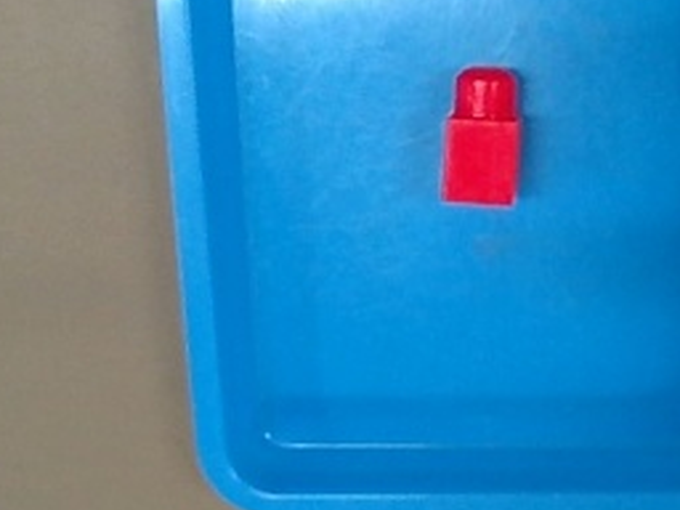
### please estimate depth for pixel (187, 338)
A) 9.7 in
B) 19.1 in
B) 19.1 in

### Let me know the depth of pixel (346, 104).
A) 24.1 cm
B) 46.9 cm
B) 46.9 cm

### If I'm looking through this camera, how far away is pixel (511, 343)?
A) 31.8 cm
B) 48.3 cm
B) 48.3 cm

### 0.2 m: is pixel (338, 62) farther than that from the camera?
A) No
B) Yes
B) Yes

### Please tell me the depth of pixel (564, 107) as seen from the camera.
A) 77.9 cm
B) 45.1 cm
B) 45.1 cm

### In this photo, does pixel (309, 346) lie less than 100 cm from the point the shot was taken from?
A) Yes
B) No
A) Yes

